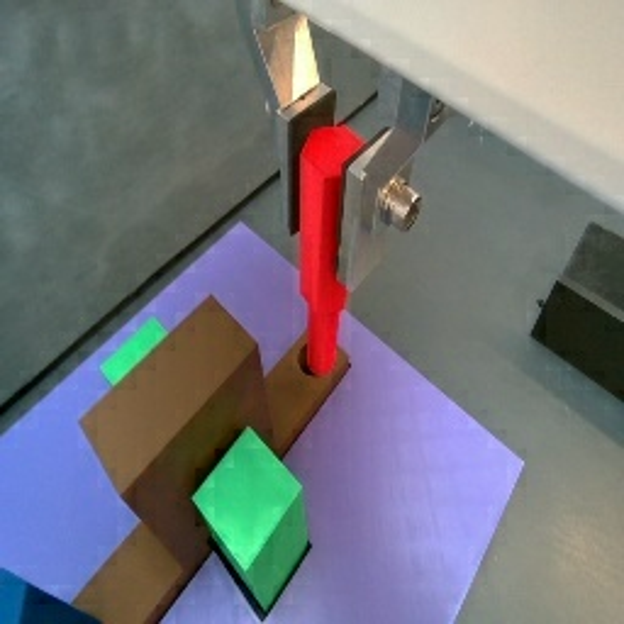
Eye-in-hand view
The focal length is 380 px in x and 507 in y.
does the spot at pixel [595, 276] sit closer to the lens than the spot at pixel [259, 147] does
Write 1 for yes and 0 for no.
1
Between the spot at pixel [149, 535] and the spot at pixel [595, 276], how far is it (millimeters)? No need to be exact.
About 355 mm
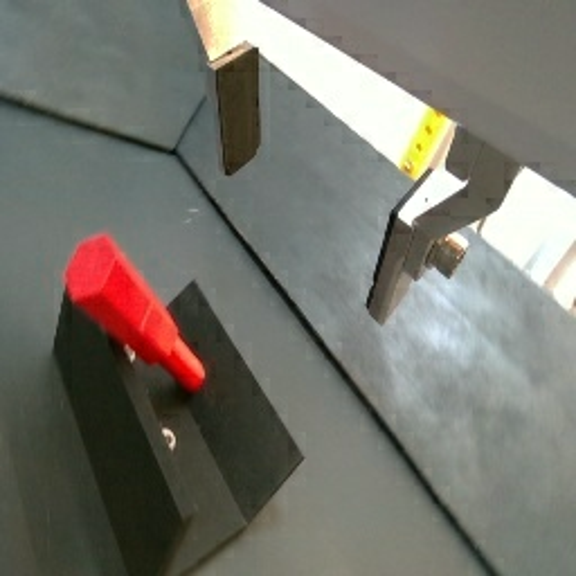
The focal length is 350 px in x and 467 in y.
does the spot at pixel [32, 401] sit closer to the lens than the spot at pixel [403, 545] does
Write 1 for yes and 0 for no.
1
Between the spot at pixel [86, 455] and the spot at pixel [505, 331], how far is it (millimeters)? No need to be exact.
About 357 mm
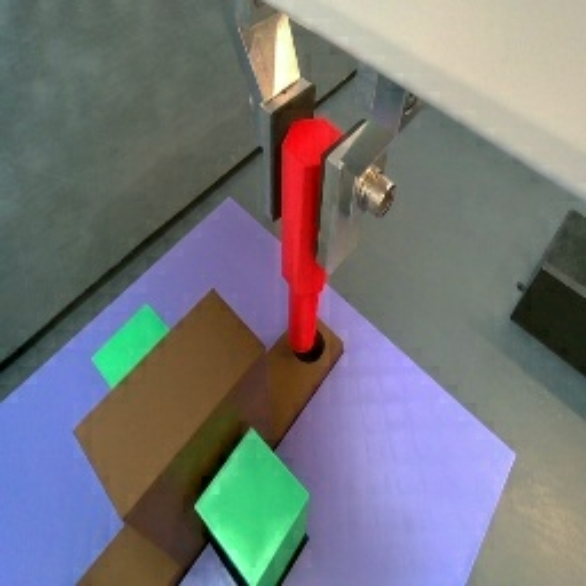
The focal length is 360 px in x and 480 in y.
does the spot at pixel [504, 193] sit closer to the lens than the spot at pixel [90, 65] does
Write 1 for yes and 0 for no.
0
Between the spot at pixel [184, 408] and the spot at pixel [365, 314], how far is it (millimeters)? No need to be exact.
About 205 mm
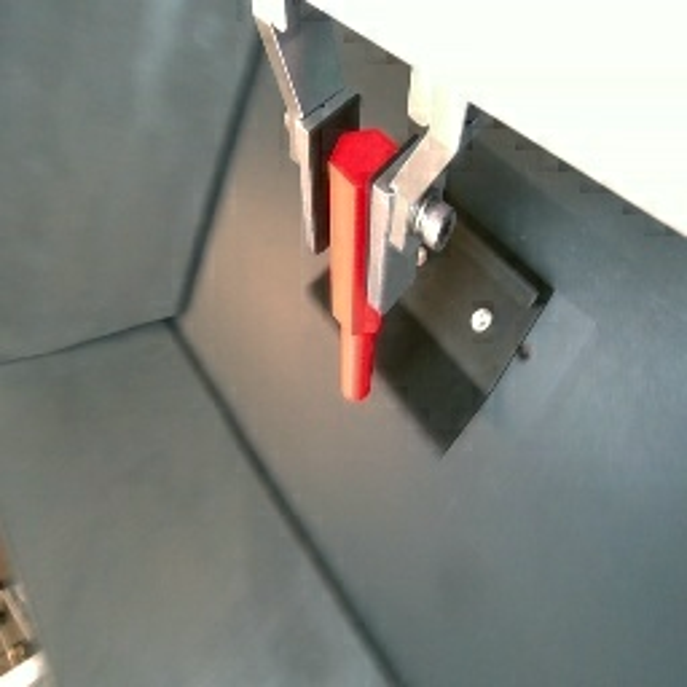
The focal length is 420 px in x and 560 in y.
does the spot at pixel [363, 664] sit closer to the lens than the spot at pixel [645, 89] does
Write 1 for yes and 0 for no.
0
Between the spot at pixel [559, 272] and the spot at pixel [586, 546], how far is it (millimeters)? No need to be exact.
About 115 mm
